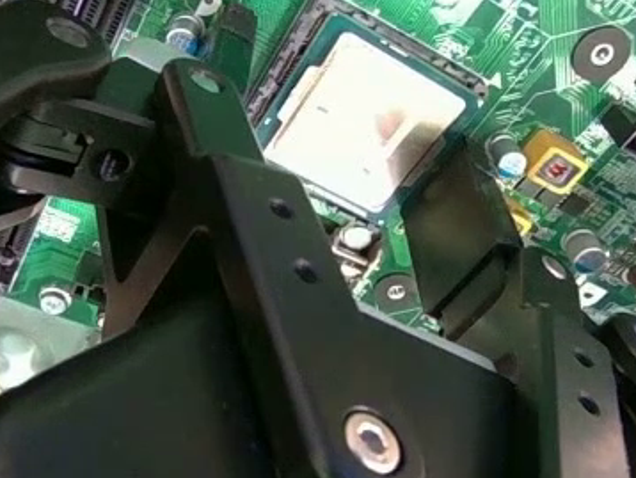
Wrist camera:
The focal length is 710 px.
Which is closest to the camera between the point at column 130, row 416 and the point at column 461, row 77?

The point at column 130, row 416.

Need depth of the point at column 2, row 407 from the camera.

6.1 cm.

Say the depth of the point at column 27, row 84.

9.0 cm.

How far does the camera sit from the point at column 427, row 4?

13.8 cm.

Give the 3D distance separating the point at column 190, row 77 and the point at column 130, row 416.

6.4 cm.

